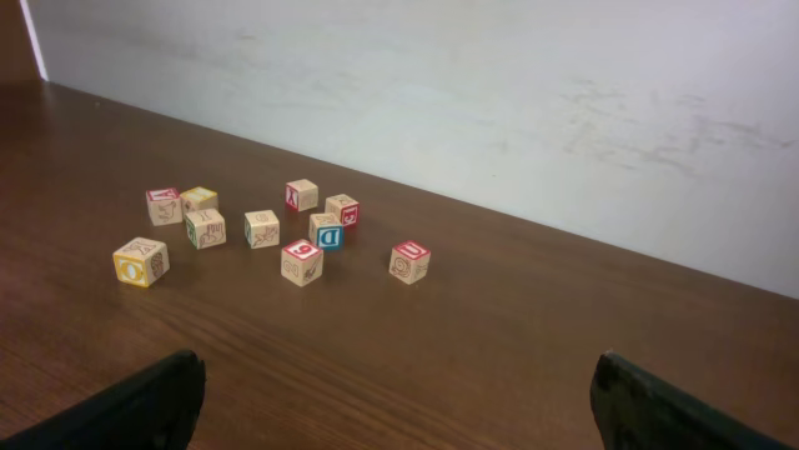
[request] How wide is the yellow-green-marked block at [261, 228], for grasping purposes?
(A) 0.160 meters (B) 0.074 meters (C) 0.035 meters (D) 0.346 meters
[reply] C
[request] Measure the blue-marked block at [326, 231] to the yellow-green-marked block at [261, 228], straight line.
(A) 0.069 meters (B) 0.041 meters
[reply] A
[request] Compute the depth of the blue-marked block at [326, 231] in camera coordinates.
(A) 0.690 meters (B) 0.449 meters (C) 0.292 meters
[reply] B
